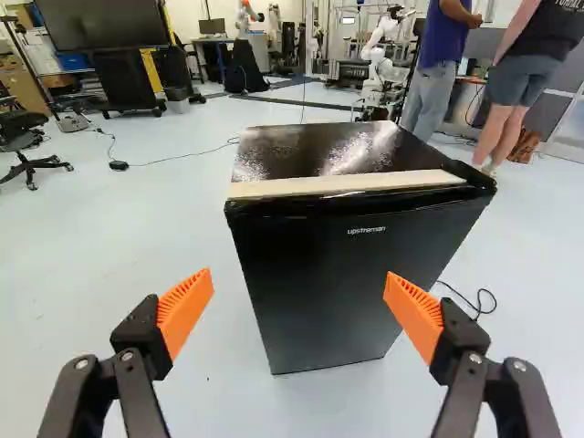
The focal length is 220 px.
Q1. Depth-wise, which is further back, the pale strip at pixel 348,183 or the spot at 484,49?
A1. It would be the spot at 484,49.

Q2. What is the depth value of the fridge at pixel 351,273?
A2. Estimated at 0.47m.

Q3. Of the spot at 189,122 and the spot at 236,267, which is a longer way from the camera?
A3. My answer is the spot at 189,122.

Q4. Identify whichever of the spot at 355,73 and the spot at 401,402 lies farther from the camera.
A4. It would be the spot at 355,73.

Q5. I want to know how far the spot at 236,267 is from the fridge at pixel 351,273.
A5. Straight line: 0.93m.

